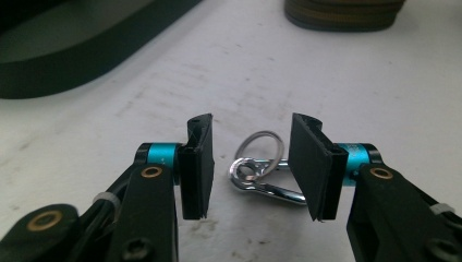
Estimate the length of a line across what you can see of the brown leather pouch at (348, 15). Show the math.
Physical size ≈ 9.8 cm
Edges: (287, 15), (396, 15)
Size in the image = 396 - 287 = 109 px
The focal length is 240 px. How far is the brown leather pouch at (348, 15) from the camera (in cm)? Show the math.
Distance = focal length · physical size / size in the image = 240 · 9.8 / 109 = 21.6 cm
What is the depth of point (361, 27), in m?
0.216
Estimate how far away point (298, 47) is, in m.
0.205
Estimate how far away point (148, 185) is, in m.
0.064
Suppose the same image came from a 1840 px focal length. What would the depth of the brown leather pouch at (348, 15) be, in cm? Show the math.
Distance = focal length · physical size / size in the image = 1840 · 9.8 / 109 = 165.4 cm
